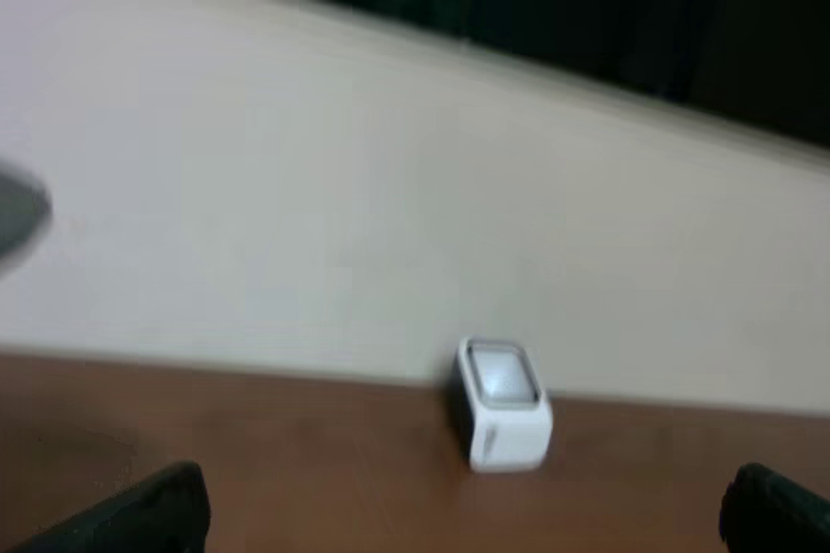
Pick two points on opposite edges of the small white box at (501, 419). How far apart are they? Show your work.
True size: about 13.5 cm
Opposite edges: (498, 341), (503, 470)
Apparent size = sqrt((503 - 498)^2 + (470 - 341)^2) = 129 px
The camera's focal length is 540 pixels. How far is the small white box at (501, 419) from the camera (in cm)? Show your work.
Distance from the camera = focal length * true size / apparent size = 540 * 13.5 / 129 = 56.5 cm
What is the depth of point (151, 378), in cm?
53.4
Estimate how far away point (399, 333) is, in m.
0.62
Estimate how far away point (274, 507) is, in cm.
43.2
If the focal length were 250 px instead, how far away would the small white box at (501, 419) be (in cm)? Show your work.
Distance from the camera = focal length * true size / apparent size = 250 * 13.5 / 129 = 26.2 cm
